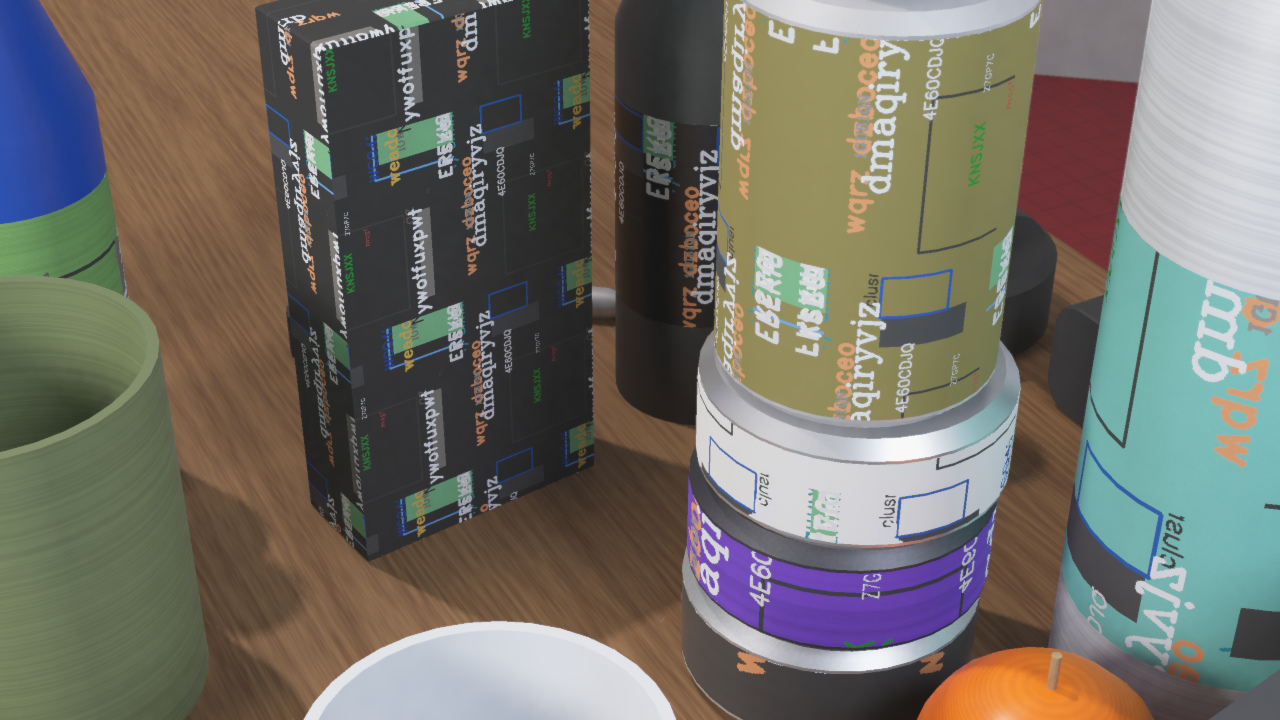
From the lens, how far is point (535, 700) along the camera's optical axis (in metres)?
0.437

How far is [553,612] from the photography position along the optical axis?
56.6cm

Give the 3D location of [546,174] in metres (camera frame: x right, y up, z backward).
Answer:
(-0.028, 0.056, -0.559)

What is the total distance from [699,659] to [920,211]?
0.162 m

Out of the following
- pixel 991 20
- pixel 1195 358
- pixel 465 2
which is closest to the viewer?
pixel 991 20

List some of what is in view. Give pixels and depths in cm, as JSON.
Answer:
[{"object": "box", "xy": [433, 252], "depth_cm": 54.6}]

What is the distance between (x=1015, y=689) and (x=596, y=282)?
32.1 cm

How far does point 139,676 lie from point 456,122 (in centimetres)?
17.6

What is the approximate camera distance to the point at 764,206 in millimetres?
441

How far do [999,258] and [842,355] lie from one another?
45 millimetres

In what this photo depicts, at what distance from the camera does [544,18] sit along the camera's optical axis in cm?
53.3

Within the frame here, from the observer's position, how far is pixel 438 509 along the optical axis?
59.4 cm

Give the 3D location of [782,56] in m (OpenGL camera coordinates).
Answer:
(0.032, 0.068, -0.418)

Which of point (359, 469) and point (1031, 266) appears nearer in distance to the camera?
point (359, 469)

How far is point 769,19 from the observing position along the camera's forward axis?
1.365 feet

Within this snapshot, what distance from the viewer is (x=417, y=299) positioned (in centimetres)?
55.0

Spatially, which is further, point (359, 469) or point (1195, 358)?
point (359, 469)

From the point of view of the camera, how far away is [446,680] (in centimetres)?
43.2
